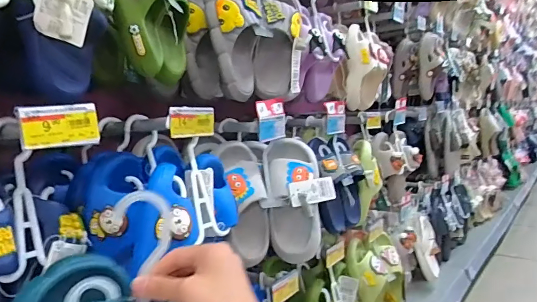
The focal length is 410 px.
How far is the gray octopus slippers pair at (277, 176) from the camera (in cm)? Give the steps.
Endpoints: (288, 137), (291, 263)
Actual size ≈ 23.5 cm
Size in pixels = √((291 − 288)² + (263 − 137)²) = 126 px
Depth = focal length × actual size / size in pixels = 410 × 23.5 / 126 = 76.5 cm
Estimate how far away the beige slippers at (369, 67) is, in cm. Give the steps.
Endpoints: (355, 24), (355, 110)
Actual size ≈ 23.3 cm
Size in pixels = 110 − 24 = 86 px
Depth = focal length × actual size / size in pixels = 410 × 23.3 / 86 = 111.1 cm
